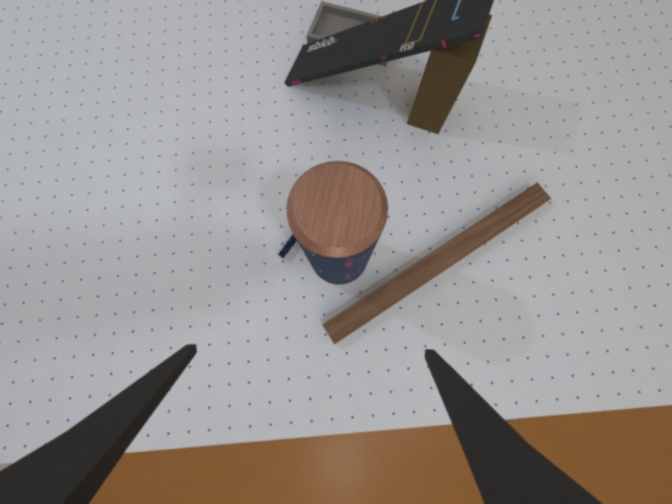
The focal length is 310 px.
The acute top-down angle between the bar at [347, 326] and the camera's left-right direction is 33°.
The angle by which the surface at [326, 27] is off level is 0°.
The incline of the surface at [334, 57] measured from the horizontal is 34°.
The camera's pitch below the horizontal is 78°.
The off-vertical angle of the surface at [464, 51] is 90°.
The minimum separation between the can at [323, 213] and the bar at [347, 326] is 1.7cm.
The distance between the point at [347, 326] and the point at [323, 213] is 13.8cm.
